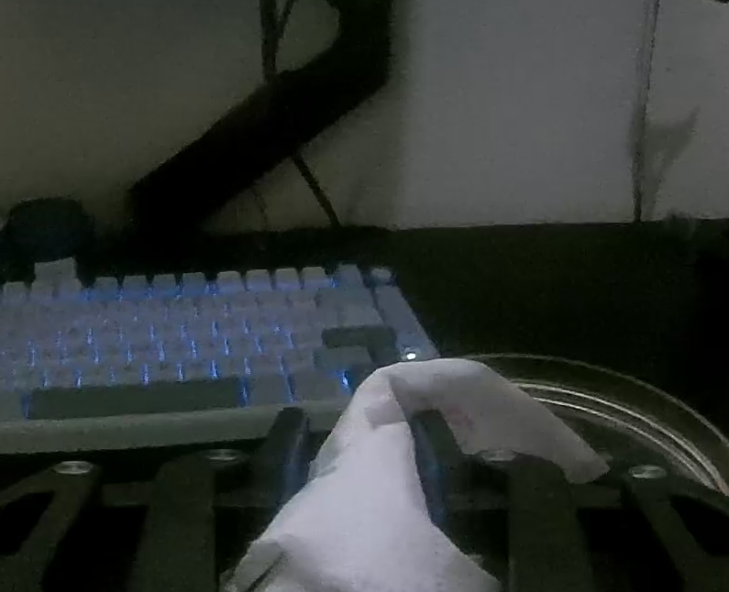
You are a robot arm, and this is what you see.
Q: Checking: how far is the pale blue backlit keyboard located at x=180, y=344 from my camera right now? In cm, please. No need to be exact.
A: ~37 cm
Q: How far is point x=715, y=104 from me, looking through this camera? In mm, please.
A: ~682 mm
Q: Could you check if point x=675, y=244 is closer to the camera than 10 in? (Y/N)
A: N
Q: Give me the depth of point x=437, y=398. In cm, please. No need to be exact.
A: ~16 cm
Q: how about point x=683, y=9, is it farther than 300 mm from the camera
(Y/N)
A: Y
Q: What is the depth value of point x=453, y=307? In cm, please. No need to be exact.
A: ~50 cm
